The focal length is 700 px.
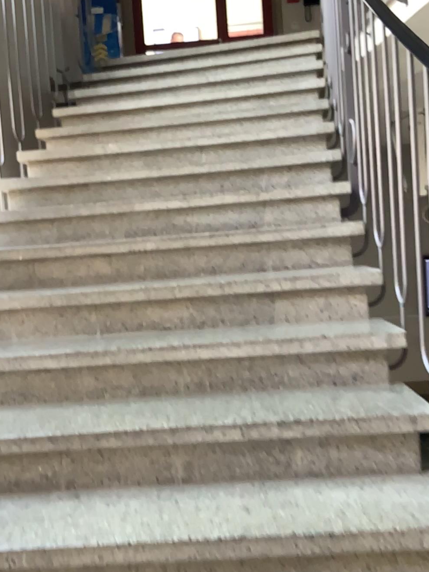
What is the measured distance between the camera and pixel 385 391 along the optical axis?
1942 mm

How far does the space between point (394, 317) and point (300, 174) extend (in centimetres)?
108

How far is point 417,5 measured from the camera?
3895mm

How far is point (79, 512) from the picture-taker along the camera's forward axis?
1674 mm

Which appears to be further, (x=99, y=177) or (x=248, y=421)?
(x=99, y=177)

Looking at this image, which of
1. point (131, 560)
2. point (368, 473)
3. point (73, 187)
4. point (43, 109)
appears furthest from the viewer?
point (43, 109)

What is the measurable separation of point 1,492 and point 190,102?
8.99 feet

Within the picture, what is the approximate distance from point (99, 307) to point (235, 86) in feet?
7.33

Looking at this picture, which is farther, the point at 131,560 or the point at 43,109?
the point at 43,109

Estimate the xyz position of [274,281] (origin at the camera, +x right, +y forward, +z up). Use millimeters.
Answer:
(212, 2489, 17)

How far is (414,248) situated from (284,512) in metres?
0.78

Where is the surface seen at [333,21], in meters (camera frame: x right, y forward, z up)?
(0.48, 2.88, 1.07)

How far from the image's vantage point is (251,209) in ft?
9.57

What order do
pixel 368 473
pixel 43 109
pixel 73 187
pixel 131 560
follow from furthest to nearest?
1. pixel 43 109
2. pixel 73 187
3. pixel 368 473
4. pixel 131 560

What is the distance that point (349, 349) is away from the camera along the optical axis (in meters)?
2.14

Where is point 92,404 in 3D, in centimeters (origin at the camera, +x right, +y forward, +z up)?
(-34, 194, -33)

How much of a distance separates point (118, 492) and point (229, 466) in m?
0.29

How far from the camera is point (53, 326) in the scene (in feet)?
7.61

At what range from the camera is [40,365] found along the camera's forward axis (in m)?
2.09

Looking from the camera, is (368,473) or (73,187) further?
(73,187)

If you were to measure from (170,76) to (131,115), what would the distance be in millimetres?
690

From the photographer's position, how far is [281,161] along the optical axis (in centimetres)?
328

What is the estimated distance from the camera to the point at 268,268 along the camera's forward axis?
8.42ft
